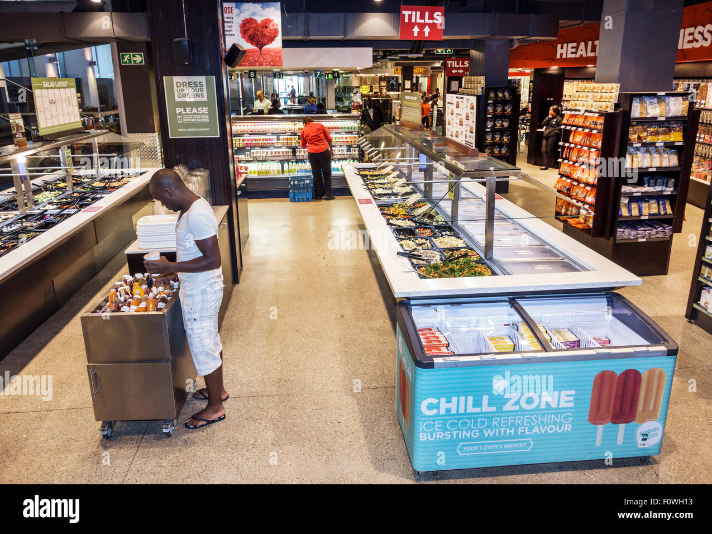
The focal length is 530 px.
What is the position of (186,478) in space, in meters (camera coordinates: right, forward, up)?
(-1.03, 3.25, -1.30)

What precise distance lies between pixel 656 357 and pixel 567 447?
2.45 feet

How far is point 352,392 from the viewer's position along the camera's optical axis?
417cm

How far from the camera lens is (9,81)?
12.9 m

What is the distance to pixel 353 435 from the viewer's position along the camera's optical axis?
3635 mm

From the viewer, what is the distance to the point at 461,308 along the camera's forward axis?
361 cm

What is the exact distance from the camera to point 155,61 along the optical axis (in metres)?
5.79

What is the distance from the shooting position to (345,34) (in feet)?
34.0

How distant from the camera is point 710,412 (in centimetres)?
384

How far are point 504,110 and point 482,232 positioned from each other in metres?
7.68

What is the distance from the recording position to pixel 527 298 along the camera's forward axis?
3.69m

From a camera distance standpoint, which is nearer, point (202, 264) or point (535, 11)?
point (202, 264)

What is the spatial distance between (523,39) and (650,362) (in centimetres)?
1012

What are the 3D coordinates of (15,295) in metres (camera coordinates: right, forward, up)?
(-2.78, 4.34, -0.23)

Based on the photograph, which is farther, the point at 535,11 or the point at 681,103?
the point at 535,11

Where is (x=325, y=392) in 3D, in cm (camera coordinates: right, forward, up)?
(-24, 418, -99)

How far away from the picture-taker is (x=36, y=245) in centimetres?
474

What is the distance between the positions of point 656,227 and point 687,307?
4.89ft

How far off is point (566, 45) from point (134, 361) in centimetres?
1381
